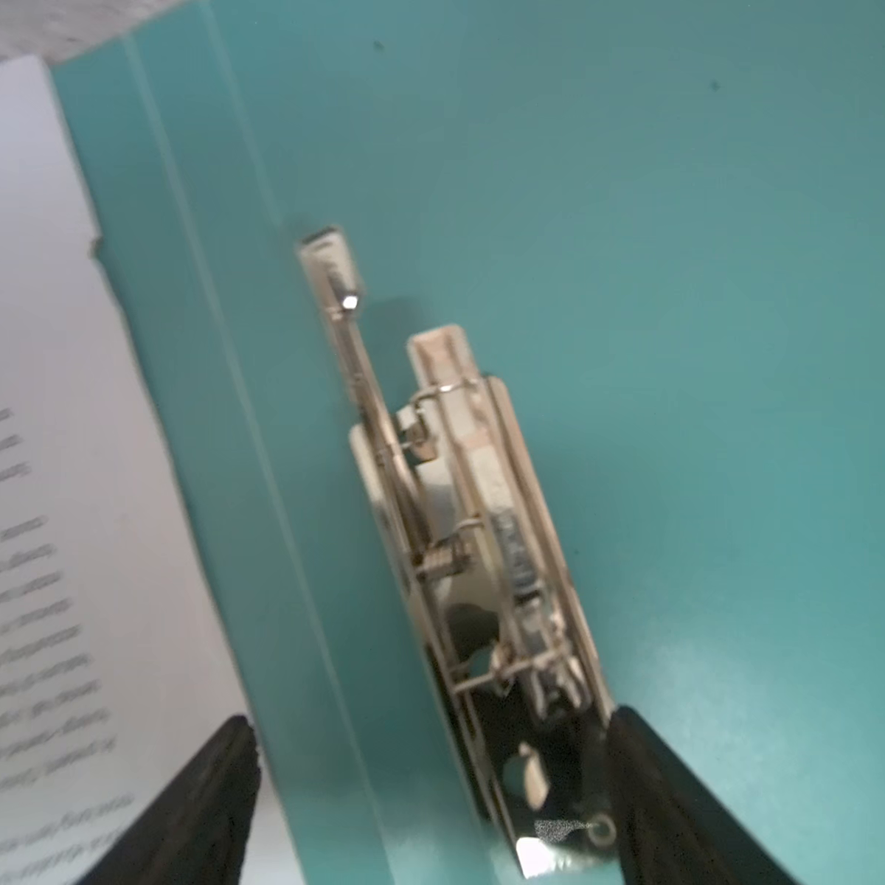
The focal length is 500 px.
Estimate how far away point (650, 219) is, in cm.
10.8
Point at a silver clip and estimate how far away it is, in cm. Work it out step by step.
Position in the image: (441, 456)
Endpoints: (394, 570), (549, 516)
Size in the image = sqrt((549 - 394)^2 + (570 - 516)^2) = 164 px
True size ≈ 3.4 cm
Distance = focal length * true size / size in the image = 500 * 3.4 / 164 = 10.4 cm
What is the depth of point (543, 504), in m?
0.106
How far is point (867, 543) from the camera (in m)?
0.101
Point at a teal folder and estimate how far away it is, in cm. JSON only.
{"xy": [780, 234], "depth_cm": 10.5}
